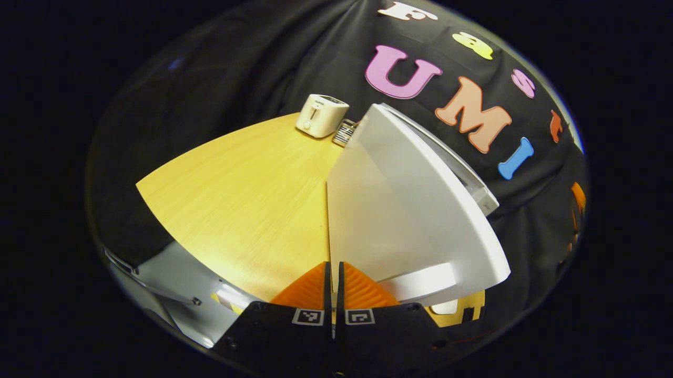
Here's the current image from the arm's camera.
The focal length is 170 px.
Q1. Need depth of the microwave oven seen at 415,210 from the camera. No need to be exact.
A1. 6 inches

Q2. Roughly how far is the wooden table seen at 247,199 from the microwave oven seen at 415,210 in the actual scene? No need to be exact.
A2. 11 inches

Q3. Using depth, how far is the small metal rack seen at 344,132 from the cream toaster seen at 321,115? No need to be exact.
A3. 5 inches

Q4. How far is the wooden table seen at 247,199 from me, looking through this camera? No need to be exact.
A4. 11 inches

